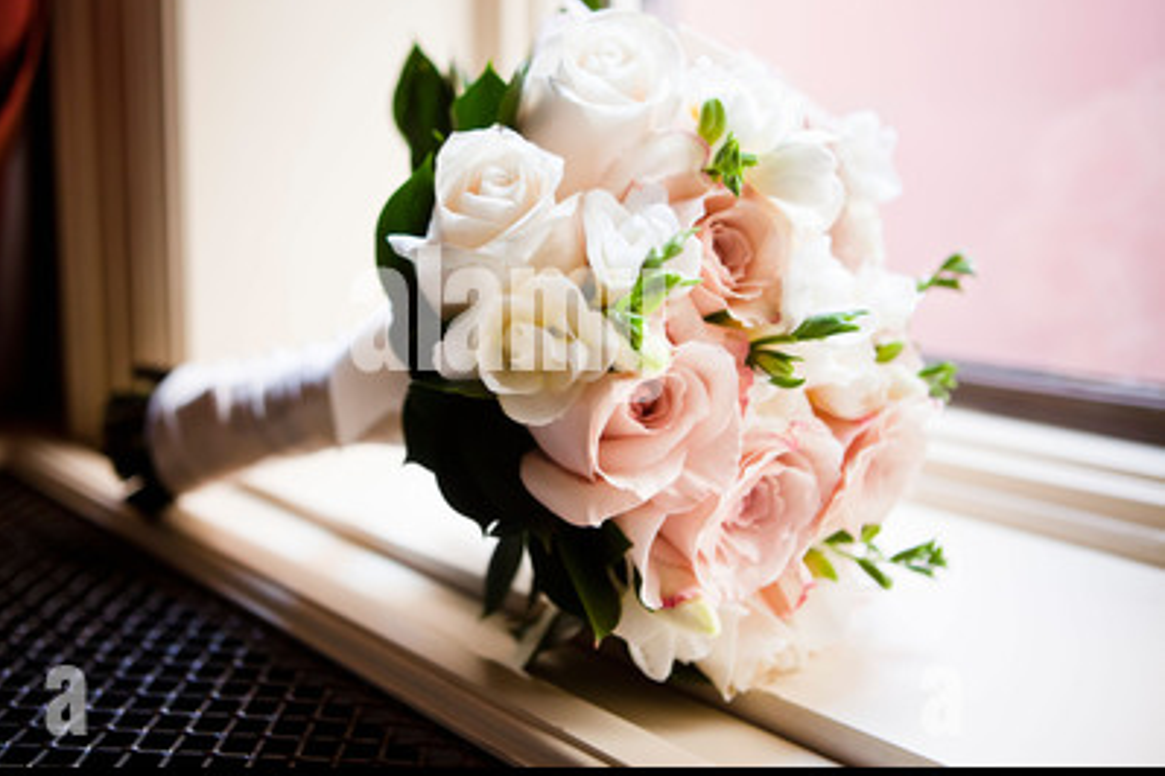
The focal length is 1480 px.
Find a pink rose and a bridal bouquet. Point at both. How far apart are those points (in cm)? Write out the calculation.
Pink rose: at (640, 447), depth ~ 42.7 cm
Bridal bouquet: at (658, 336), depth ~ 42.6 cm
Difference across the image ~ 3.2 cm
Depth difference = 42.7 - 42.6 = 0.1 cm
Distance = sqrt(difference across the image**2 + depth difference**2) = sqrt(3.2**2 + 0.1**2) = 3.2 cm
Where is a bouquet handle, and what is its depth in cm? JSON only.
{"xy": [255, 412], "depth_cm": 64.0}
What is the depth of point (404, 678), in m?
0.506
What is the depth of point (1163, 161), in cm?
61.9
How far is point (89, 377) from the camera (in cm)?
81.6
